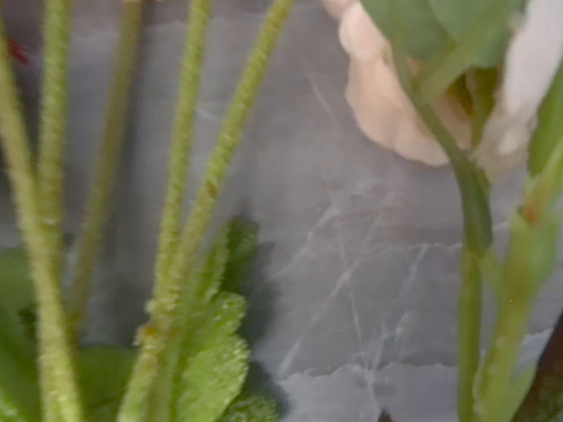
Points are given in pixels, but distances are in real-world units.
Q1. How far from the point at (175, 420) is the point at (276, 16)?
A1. Approx. 0.083 m

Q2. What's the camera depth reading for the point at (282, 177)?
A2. Approx. 0.131 m

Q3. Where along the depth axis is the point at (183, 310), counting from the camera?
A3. Approx. 0.124 m

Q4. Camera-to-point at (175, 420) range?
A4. Approx. 0.123 m

